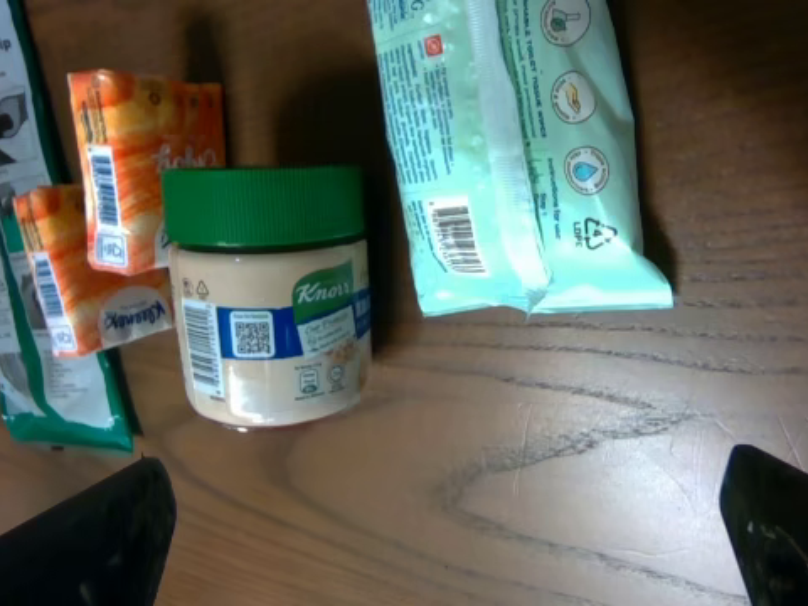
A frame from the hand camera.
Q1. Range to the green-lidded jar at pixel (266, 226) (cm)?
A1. 15.9 cm

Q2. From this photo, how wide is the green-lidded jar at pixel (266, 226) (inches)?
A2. 2.4 in

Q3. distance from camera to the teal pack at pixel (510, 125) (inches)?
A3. 5.9 in

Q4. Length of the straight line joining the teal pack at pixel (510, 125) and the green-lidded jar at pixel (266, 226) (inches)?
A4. 3.0 in

